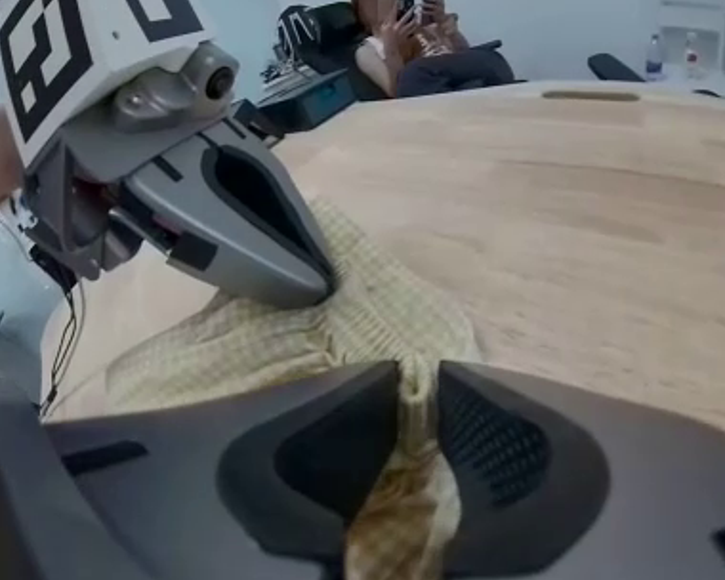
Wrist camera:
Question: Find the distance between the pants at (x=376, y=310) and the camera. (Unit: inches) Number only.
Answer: 6.1

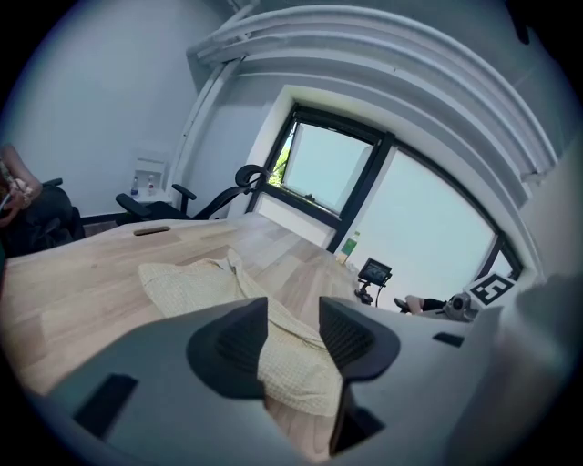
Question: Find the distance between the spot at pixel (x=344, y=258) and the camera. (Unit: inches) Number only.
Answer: 28.9

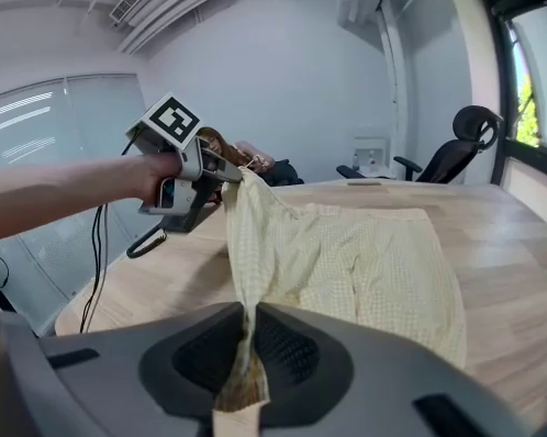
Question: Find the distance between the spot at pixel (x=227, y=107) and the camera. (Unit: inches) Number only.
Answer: 67.9

